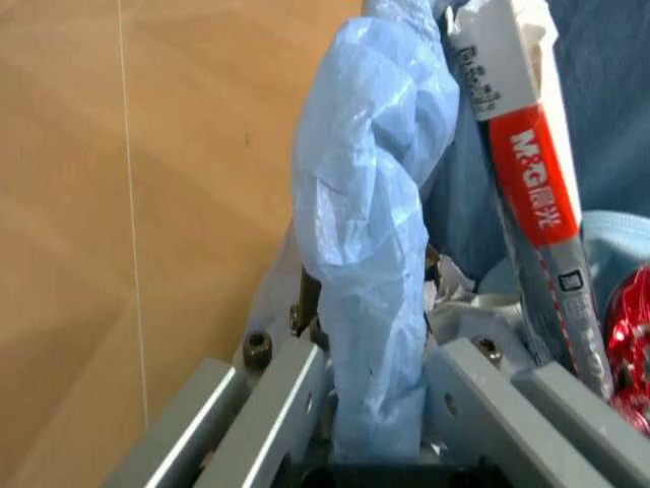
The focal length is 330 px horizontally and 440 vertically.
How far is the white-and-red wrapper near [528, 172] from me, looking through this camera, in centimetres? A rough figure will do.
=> 11 centimetres, roughly.
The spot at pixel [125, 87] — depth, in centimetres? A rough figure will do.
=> Roughly 51 centimetres from the viewpoint.
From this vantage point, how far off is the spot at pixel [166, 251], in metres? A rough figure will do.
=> 0.43 metres, roughly.
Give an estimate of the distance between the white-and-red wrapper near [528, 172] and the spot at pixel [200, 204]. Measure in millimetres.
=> About 424 millimetres, straight-line.
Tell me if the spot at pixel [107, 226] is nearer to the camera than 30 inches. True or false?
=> True.
